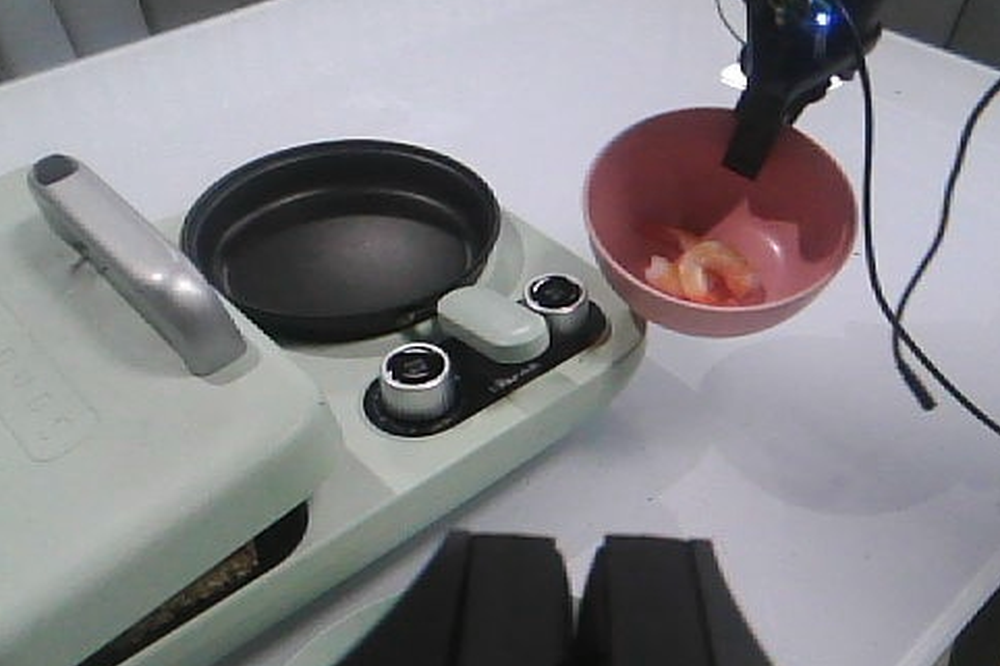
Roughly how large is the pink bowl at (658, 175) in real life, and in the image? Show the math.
Physical size ≈ 12.9 cm
Opposite edges: (588, 222), (855, 222)
Size in pixels = 855 − 588 = 267 px
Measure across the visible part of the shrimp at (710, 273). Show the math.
Physical size ≈ 5.7 cm
Opposite edges: (654, 256), (760, 288)
Size in pixels = √((760 − 654)² + (288 − 256)²) = 111 px
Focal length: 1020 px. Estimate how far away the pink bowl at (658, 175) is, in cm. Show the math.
Distance = focal length × physical size / size in pixels = 1020 × 12.9 / 267 = 49.3 cm
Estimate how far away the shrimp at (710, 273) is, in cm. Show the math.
Distance = focal length × physical size / size in pixels = 1020 × 5.7 / 111 = 52.4 cm
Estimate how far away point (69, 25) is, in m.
1.249
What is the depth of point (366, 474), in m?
0.439
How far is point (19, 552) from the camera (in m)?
0.347
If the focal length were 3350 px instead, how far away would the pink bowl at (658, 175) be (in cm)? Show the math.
Distance = focal length × physical size / size in pixels = 3350 × 12.9 / 267 = 161.9 cm
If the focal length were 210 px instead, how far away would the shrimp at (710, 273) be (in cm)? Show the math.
Distance = focal length × physical size / size in pixels = 210 × 5.7 / 111 = 10.8 cm
